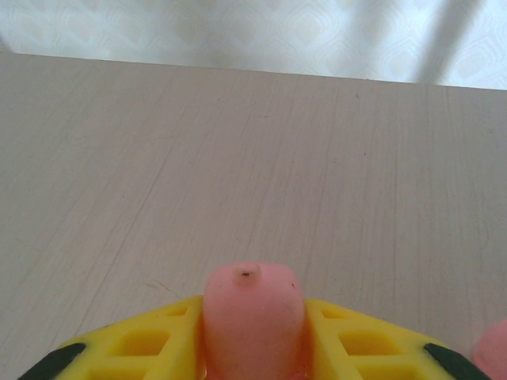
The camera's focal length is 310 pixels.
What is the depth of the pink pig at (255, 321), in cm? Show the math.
Actual size ≈ 2.6 cm
Edge pixels: (203, 321), (303, 321)
Apparent size = 303 − 203 = 100 px
Depth = focal length × actual size ÷ apparent size = 310 × 2.6 ÷ 100 = 8.1 cm
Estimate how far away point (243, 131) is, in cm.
16.7
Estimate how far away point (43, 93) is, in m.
0.206
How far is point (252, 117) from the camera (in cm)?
17.2
